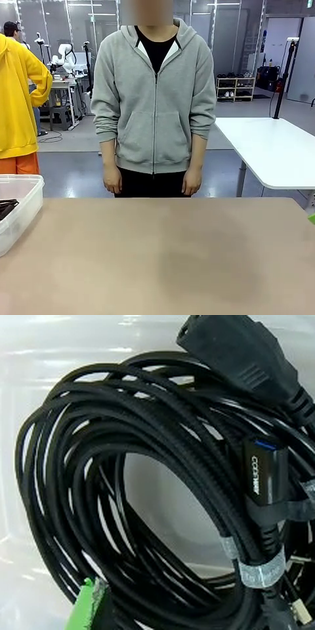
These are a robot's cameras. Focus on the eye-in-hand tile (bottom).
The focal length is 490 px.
### Estimate how far from the lens the spot at [58, 485] is. I need it in cm. Round it.
24

### i need the depth for the spot at [127, 579]
I need it in cm. Round it.
26

### Checking: how far is the spot at [183, 550] from my camera right now in cm? Round it.
32

### Which would the camera see as farther away: the spot at [133, 613] or the spot at [172, 524]?
spot at [172, 524]

